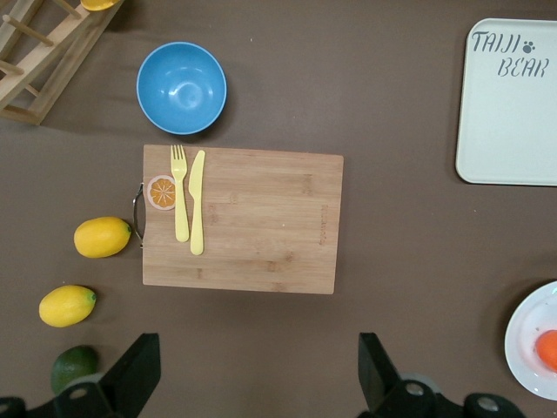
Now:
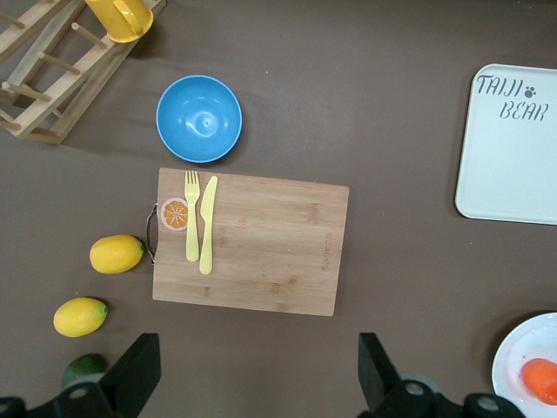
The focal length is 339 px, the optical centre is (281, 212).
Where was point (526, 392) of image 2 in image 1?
[542, 366]
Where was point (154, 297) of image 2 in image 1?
[145, 282]
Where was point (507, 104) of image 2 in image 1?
[505, 60]
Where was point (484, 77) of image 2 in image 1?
[479, 34]
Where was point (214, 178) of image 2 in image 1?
[201, 152]
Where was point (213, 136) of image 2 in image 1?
[198, 107]
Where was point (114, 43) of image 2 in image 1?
[89, 13]
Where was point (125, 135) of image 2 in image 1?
[107, 112]
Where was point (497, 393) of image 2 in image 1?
[510, 371]
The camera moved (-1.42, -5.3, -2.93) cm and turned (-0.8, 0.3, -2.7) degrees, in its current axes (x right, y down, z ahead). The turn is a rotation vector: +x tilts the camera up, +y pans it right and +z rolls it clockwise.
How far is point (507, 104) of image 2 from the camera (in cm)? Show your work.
Match in image 1: (505, 60)
Lens distortion: small
Without the rotation = (505, 60) rotated by (0.8, -0.3, 2.7) degrees = (511, 66)
Parallax in y = 66 − 104 = -38 px
Pixels from centre = 66 − 212 = -146 px
Depth = (focal length × move down − pixels from centre × move ahead) ÷ parallax = (339 × (-5.3) − (-146) × (-2.93)) ÷ (-38) = (-1796.7 − 427.78) ÷ (-38) = -2224.48 ÷ (-38) = 58.5 cm
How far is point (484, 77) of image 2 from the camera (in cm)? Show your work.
Match in image 1: (479, 34)
Lens distortion: small
Without the rotation = (479, 34) rotated by (0.8, -0.3, 2.7) degrees = (486, 38)
Parallax in y = 38 − 77 = -39 px
Pixels from centre = 38 − 212 = -174 px
Depth = (focal length × move down − pixels from centre × move ahead) ÷ parallax = (339 × (-5.3) − (-174) × (-2.93)) ÷ (-39) = (-1796.7 − 509.82) ÷ (-39) = -2306.52 ÷ (-39) = 59.1 cm
